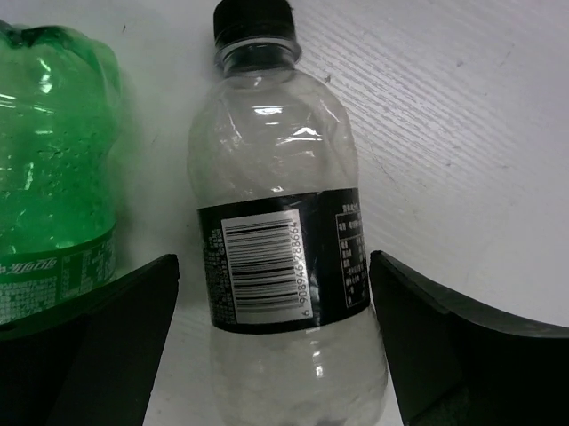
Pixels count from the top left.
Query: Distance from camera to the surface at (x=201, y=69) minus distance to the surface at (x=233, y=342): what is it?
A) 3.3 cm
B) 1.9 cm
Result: A
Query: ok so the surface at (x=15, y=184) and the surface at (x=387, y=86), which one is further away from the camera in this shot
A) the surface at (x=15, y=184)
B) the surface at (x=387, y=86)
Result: B
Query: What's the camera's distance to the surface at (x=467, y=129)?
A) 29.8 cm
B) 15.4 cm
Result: B
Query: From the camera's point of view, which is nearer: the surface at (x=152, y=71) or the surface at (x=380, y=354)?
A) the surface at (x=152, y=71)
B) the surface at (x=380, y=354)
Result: B
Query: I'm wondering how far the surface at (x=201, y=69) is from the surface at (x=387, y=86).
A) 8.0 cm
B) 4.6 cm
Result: A
